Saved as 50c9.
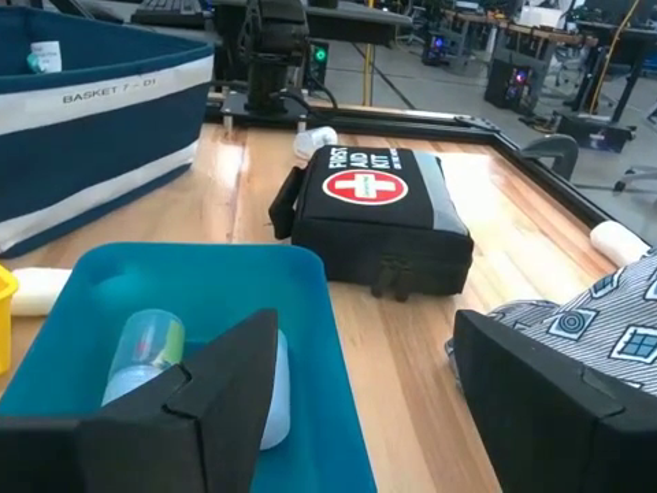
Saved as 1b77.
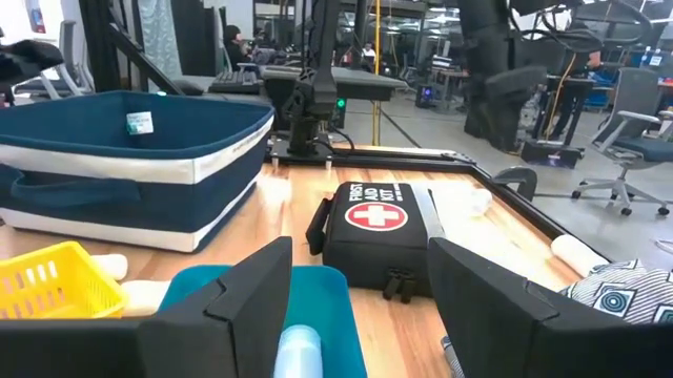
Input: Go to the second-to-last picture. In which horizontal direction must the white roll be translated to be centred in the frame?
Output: left
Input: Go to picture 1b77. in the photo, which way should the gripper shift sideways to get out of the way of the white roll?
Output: left
